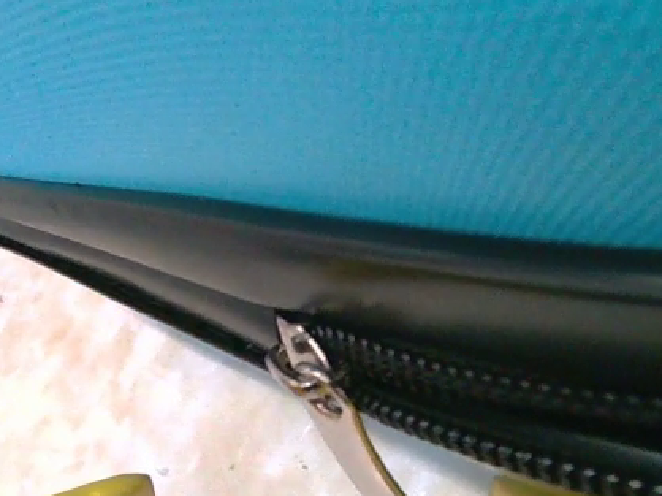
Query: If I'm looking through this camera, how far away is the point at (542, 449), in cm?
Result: 6.7 cm.
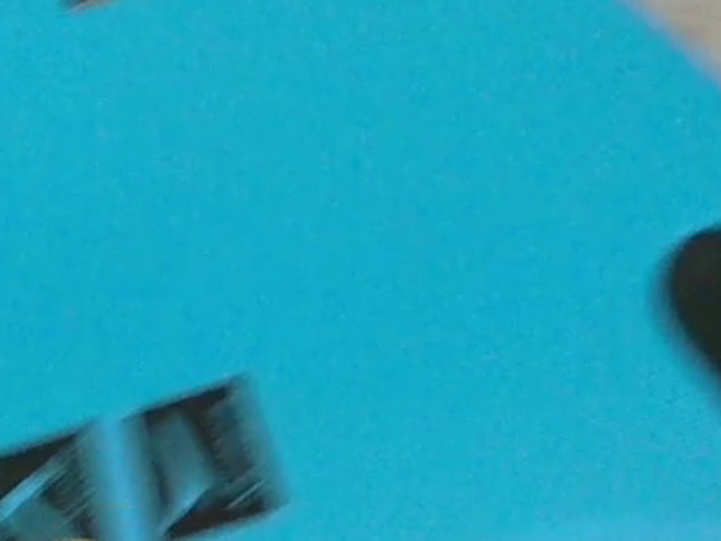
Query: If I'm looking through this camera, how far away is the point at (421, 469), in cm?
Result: 14.8 cm.
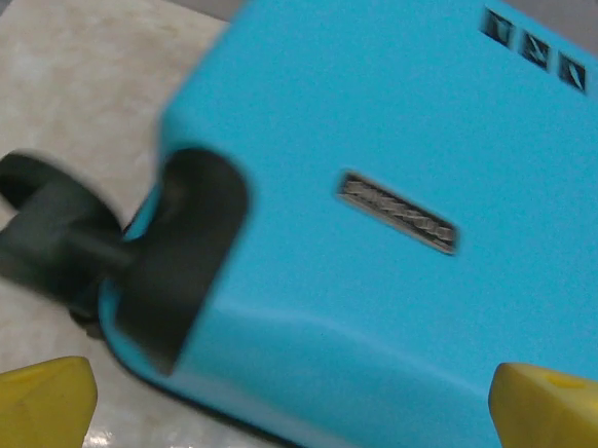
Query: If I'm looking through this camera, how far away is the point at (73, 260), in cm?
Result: 13.8 cm.
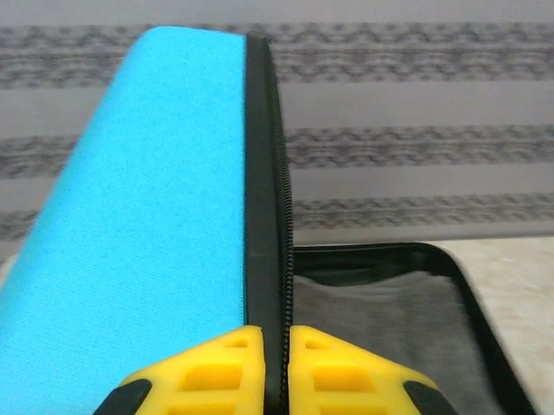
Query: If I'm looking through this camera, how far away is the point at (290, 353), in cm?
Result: 7.4 cm.
